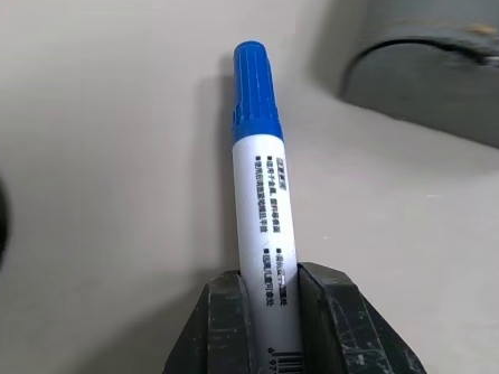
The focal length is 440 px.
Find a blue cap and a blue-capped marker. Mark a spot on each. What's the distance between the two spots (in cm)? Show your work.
Blue cap: pixel (254, 112), depth ≈ 10.9 cm
Blue-capped marker: pixel (264, 222), depth ≈ 9.9 cm
Offset across the image ≈ 2.7 cm
Depth offset = 10.9 - 9.9 = 1.0 cm
Straight-line distance = √(offset across the image² + depth offset²) = √(2.7² + 1.0²) = 2.9 cm
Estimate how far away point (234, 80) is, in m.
0.117
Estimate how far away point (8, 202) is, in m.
0.114
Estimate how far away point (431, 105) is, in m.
0.111
